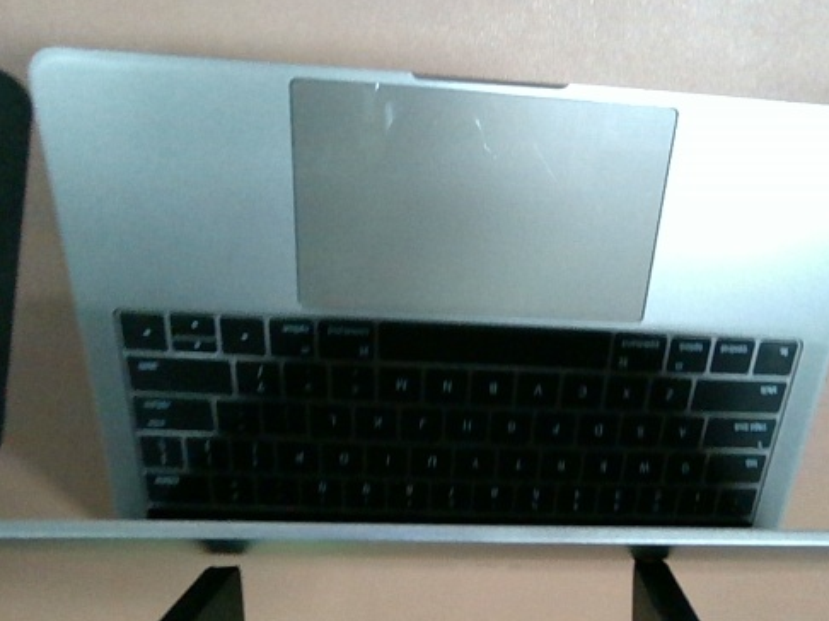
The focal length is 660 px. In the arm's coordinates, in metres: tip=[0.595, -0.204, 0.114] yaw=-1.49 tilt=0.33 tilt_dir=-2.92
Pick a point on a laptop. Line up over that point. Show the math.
Laptop: at (415, 302)
Where the gripper would land: (442, 369)
Offset right in the image ≈ -0.009 m
Offset up in the image ≈ 0.029 m
Image right, in the arm's axes = (cos(yaw), sin(yaw)) = (cos(-1.49), sin(-1.49)) = (0.081, -0.997)
Image up, in the arm's axes = (-sin(yaw), cos(yaw)) = (0.997, 0.081)
Move = offset right × image right + offset up × image up = -0.009 × (0.081, -0.997) + 0.029 × (0.997, 0.081) = (0.028, 0.011) m
New position = tip + move = (0.595, -0.204) + (0.028, 0.011) = (0.623, -0.193) m
Length of the move = √(0.028² + 0.011²) = 0.030 m
Lined up already (within 0.02 m)? 0.030 ≥ 0.02, so no
